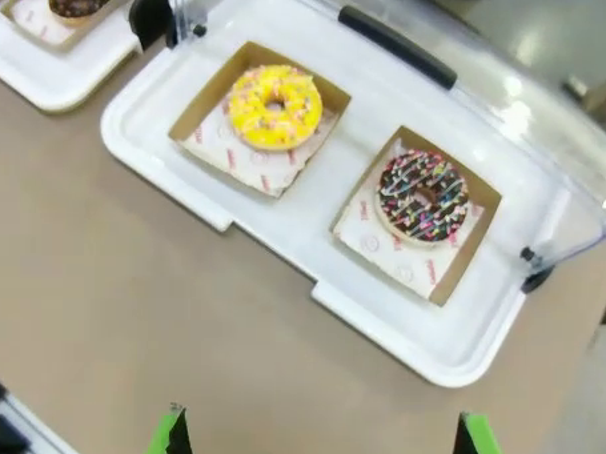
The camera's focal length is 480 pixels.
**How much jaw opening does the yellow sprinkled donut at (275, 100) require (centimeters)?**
9.1

